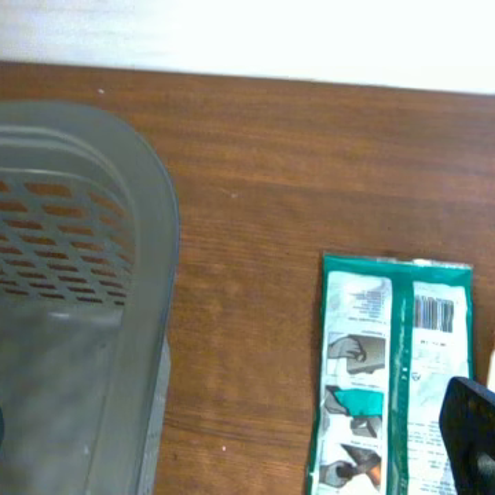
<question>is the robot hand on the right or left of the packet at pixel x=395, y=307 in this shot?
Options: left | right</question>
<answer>left</answer>
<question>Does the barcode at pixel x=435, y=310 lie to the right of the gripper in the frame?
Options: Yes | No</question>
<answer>Yes</answer>
